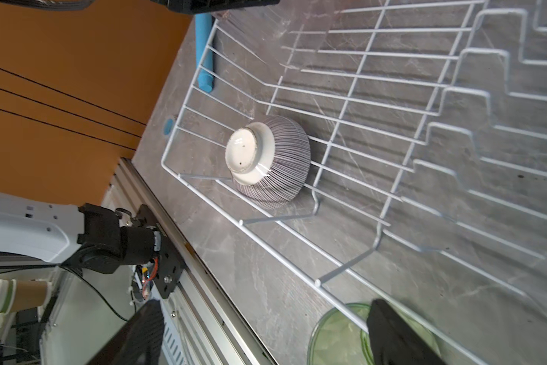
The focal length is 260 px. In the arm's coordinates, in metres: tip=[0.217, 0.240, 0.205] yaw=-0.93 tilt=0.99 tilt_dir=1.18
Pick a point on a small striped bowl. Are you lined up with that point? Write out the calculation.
Small striped bowl: at (268, 148)
Where the gripper would land if lowered vertically: (394, 280)
Offset right in the picture ~ -0.091 m
Offset up in the picture ~ 0.124 m
Picture right, in the arm's axes = (cos(yaw), sin(yaw)) = (cos(-0.93), sin(-0.93)) = (0.598, -0.802)
Picture up, in the arm's axes = (-sin(yaw), cos(yaw)) = (0.802, 0.598)
Move = offset right * picture right + offset up * picture up = -0.091 * (0.598, -0.802) + 0.124 * (0.802, 0.598) = (0.045, 0.147) m
Goal = tip + move = (0.217, 0.240) + (0.045, 0.147) = (0.262, 0.387) m
Length of the move = sqrt(0.045**2 + 0.147**2) = 0.154 m
Lined up (within 0.02 m)? 0.154 >= 0.02, so no
